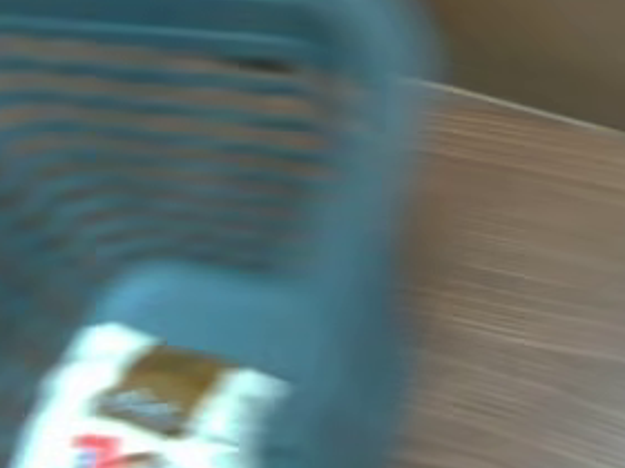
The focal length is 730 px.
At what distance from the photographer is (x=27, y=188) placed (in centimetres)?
44.0

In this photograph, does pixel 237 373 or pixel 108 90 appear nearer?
pixel 108 90

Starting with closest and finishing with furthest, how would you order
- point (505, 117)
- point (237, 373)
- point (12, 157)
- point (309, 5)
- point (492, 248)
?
point (309, 5) → point (12, 157) → point (237, 373) → point (492, 248) → point (505, 117)

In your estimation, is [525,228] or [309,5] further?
[525,228]

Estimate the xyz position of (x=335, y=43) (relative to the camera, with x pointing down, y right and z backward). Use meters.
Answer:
(-0.065, 0.009, -0.248)

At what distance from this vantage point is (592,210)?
48.7 centimetres

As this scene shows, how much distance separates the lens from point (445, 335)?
1.560 ft

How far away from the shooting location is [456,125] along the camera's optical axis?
556 mm

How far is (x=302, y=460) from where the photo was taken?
0.222 metres

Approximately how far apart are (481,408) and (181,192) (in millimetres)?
224

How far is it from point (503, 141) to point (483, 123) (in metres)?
0.024

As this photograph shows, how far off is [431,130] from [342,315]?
38.2 centimetres

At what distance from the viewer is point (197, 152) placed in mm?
379

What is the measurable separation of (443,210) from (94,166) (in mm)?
239

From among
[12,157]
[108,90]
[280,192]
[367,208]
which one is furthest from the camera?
[12,157]

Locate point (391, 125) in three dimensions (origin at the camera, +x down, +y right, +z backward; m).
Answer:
(-0.031, 0.023, -0.207)

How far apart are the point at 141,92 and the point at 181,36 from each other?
0.193ft

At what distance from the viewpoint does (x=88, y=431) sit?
1.474 feet

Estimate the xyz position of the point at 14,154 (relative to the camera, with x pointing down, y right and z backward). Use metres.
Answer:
(-0.044, -0.164, -0.422)

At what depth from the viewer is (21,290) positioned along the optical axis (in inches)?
18.05

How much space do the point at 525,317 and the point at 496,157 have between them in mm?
131

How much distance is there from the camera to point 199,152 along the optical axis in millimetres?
378

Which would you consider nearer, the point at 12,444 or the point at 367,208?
the point at 367,208
